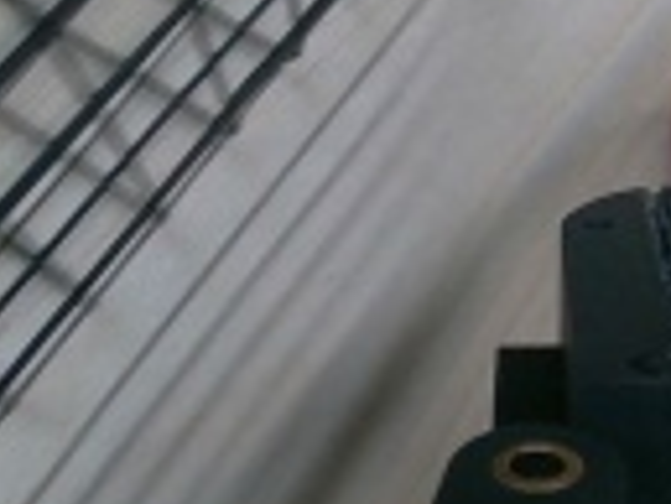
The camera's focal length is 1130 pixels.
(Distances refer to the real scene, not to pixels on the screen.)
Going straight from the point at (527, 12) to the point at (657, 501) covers 9 cm.
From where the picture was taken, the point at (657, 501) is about 8 cm away.
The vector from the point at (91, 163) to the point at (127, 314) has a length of 2 cm.
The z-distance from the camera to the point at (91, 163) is 15 cm.
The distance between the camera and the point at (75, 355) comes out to 14 cm.
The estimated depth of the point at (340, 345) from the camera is 14 cm.
